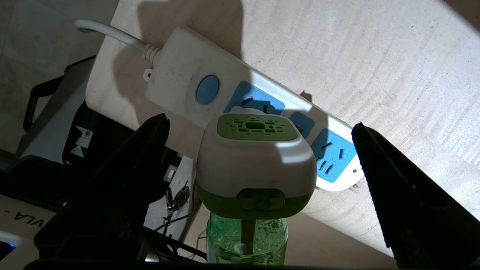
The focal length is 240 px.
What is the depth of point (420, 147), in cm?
21.6
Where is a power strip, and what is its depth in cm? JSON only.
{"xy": [176, 71], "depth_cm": 15.8}
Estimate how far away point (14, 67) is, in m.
0.886
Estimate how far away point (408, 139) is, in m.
0.213
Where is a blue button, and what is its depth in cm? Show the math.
Location: (207, 90)
Endpoints: (200, 103), (214, 75)
Size in pixels = √((214 - 200)² + (103 - 75)²) = 31 px
Real size ≈ 2.1 cm
Distance = focal length × real size / size in pixels = 240 × 2.1 / 31 = 16.3 cm
